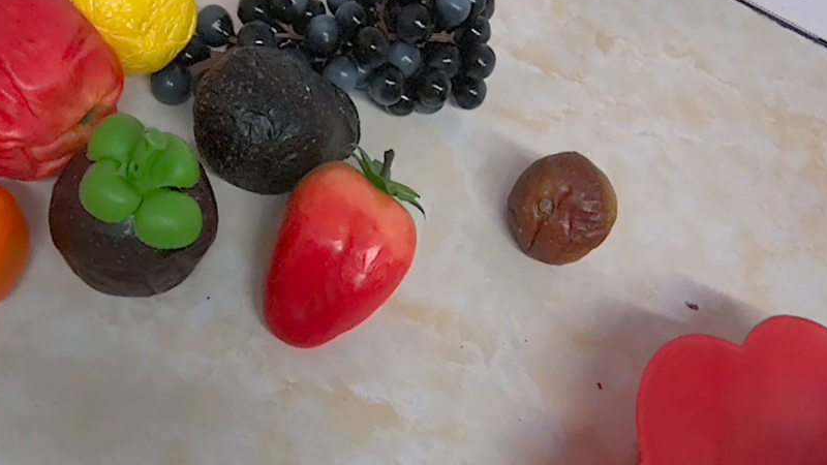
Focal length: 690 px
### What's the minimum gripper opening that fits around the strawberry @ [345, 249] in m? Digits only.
0.055

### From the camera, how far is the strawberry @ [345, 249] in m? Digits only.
0.277

